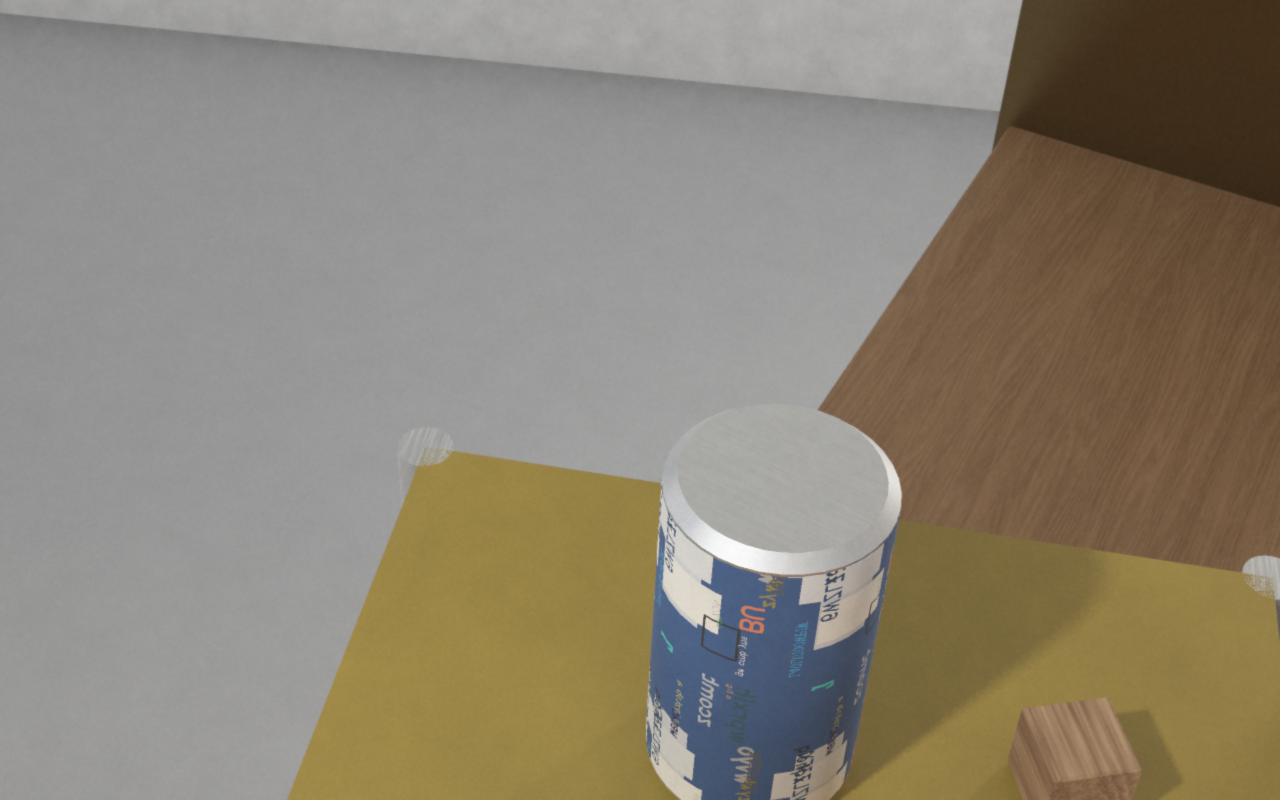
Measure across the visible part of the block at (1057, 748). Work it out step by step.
Actual span: about 3.7 cm
Edge pixels: (1011, 748), (1131, 748)
Span in pixels = 1131 - 1011 = 120 px
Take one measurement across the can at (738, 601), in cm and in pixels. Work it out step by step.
Actual span: about 6.4 cm
Edge pixels: (654, 596), (880, 611)
Span in pixels = sqrt((880 - 654)^2 + (611 - 596)^2) = 226 px
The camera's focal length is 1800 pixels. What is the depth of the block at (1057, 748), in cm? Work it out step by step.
Depth = focal length * actual span / span in pixels = 1800 * 3.7 / 120 = 55.5 cm
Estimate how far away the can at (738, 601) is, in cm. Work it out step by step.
Depth = focal length * actual span / span in pixels = 1800 * 6.4 / 226 = 51.0 cm
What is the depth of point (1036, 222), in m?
1.433
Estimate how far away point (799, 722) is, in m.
0.516
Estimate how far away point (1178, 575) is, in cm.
63.7
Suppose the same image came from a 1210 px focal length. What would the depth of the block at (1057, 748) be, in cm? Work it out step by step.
Depth = focal length * actual span / span in pixels = 1210 * 3.7 / 120 = 37.3 cm
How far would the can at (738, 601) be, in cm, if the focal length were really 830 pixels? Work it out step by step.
Depth = focal length * actual span / span in pixels = 830 * 6.4 / 226 = 23.5 cm
